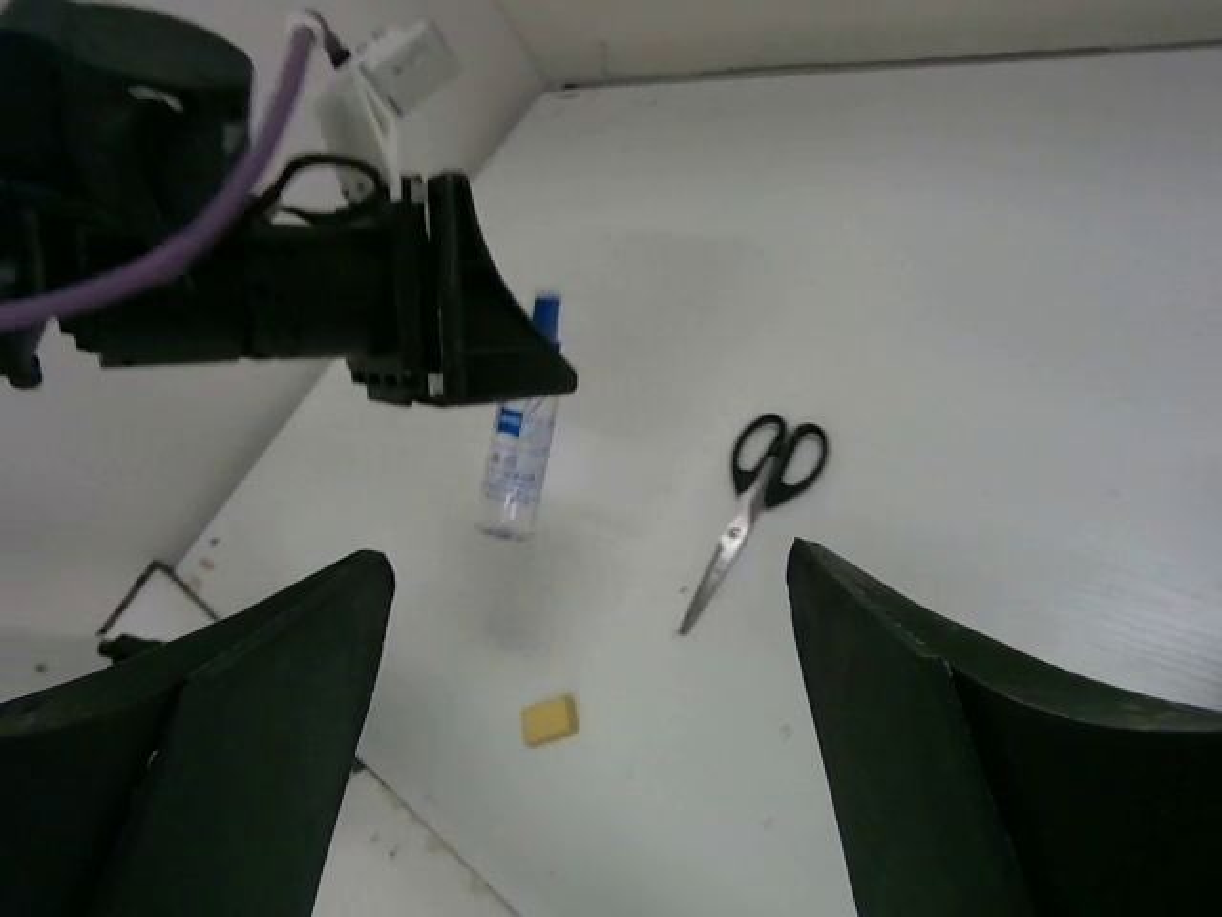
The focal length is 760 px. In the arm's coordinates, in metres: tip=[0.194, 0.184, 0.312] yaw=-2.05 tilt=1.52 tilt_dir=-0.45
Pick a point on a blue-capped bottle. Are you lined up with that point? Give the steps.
Blue-capped bottle: pixel (524, 428)
Going straight down, the gripper lands at: (882, 827)
Gap right in the image ≈ -0.114 m
Gap up in the image ≈ 0.174 m
Image right, in the arm's axes = (cos(yaw), sin(yaw)) = (cos(-2.05), sin(-2.05)) = (-0.461, -0.887)
Image up, in the arm's axes = (-sin(yaw), cos(yaw)) = (0.887, -0.461)
Move = gap right · image right + gap up · image up = -0.114 · (-0.461, -0.887) + 0.174 · (0.887, -0.461) = (0.207, 0.021) m
Target = tip + move = (0.194, 0.184) + (0.207, 0.021) = (0.401, 0.205) m
Distance to move = √(0.207² + 0.021²) = 0.208 m
Lined up (within 0.02 m)? 0.208 ≥ 0.02, so no
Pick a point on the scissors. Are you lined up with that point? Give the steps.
Scissors: pixel (760, 486)
Going straight down, the gripper lands at: (882, 827)
Gap right in the image ≈ -0.032 m
Gap up in the image ≈ 0.202 m
Image right, in the arm's axes = (cos(yaw), sin(yaw)) = (cos(-2.05), sin(-2.05)) = (-0.461, -0.887)
Image up, in the arm's axes = (-sin(yaw), cos(yaw)) = (0.887, -0.461)
Move = gap right · image right + gap up · image up = -0.032 · (-0.461, -0.887) + 0.202 · (0.887, -0.461) = (0.194, -0.065) m
Target = tip + move = (0.194, 0.184) + (0.194, -0.065) = (0.388, 0.119) m
Distance to move = √(0.194² + (-0.065)²) = 0.205 m
Lined up (within 0.02 m)? 0.205 ≥ 0.02, so no
